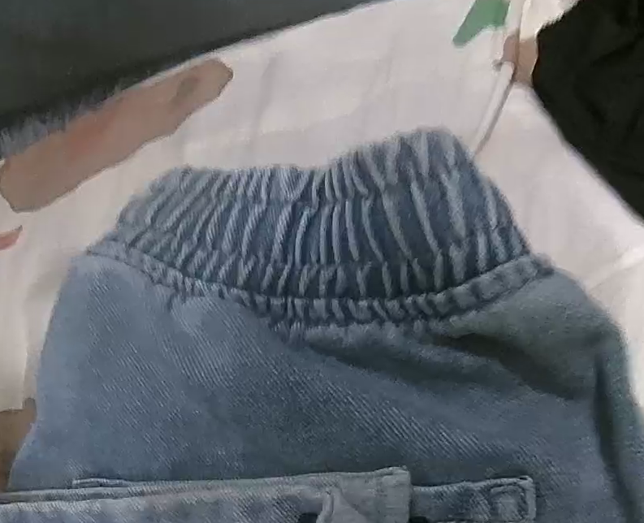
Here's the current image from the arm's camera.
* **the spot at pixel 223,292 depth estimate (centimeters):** 18.9
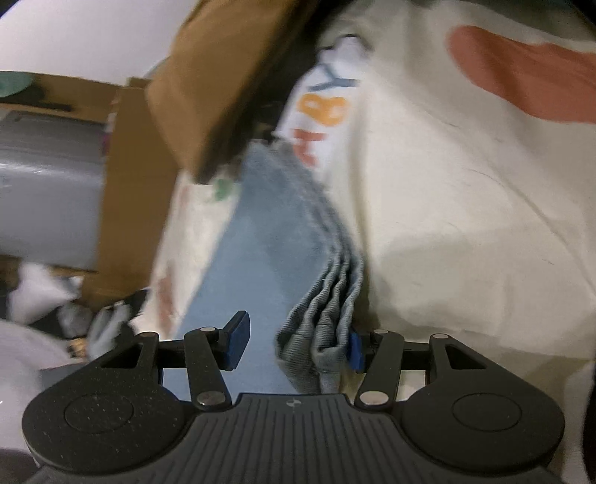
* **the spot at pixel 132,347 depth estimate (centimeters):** 7.8
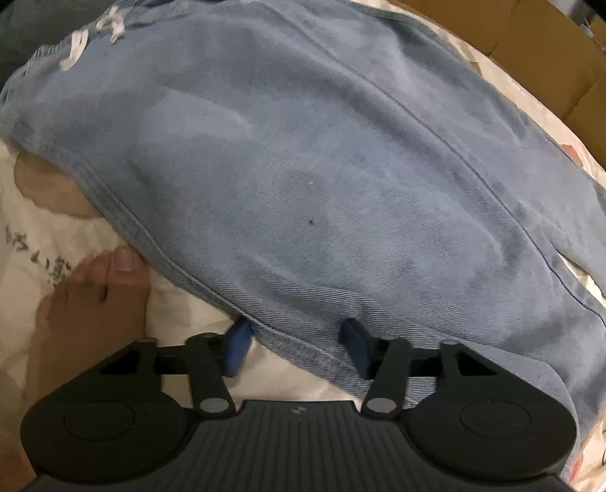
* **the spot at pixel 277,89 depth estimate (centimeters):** 21.5
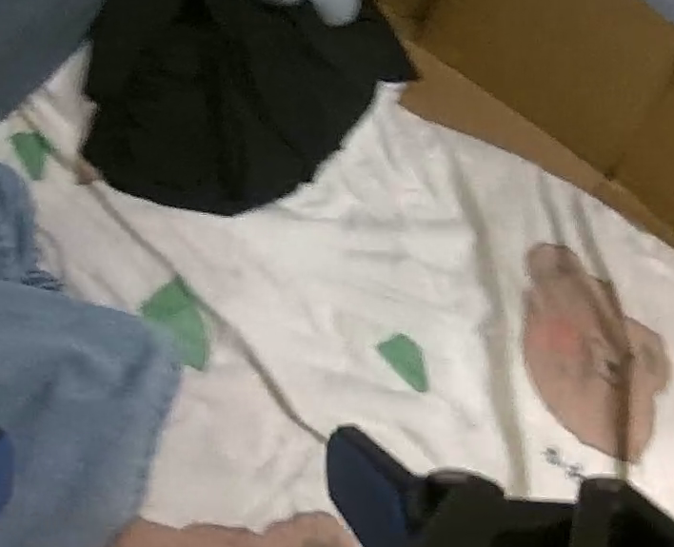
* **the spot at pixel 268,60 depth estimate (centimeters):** 63.7
